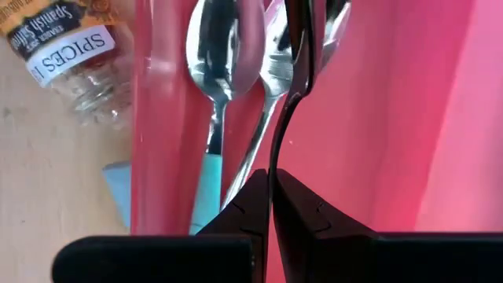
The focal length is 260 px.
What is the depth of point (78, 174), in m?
0.137
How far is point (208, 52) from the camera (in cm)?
12.2
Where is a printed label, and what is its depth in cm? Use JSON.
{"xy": [86, 43], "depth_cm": 9.1}
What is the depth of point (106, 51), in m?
0.095
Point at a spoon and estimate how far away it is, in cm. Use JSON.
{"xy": [225, 34], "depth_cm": 11.9}
